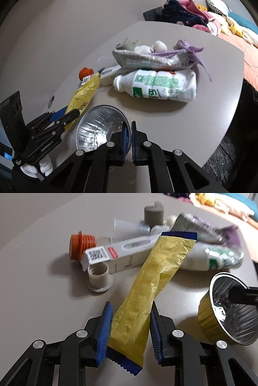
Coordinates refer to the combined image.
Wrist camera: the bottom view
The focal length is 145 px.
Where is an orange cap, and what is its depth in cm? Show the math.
Pixel: (78, 244)
Endpoints: (75, 261), (85, 234)
Apparent size = √((85 − 75)² + (261 − 234)²) = 29 px
Actual size ≈ 3.7 cm
Distance from the camera = focal length × actual size ÷ apparent size = 145 × 3.7 ÷ 29 = 18.5 cm
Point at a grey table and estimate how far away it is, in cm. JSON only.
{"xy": [12, 270], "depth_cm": 17.5}
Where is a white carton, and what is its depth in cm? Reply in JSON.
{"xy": [121, 251], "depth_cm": 18.2}
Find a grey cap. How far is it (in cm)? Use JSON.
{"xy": [98, 275], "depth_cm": 15.6}
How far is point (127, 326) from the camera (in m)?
0.10
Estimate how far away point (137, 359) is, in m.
0.09
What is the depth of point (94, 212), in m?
0.30
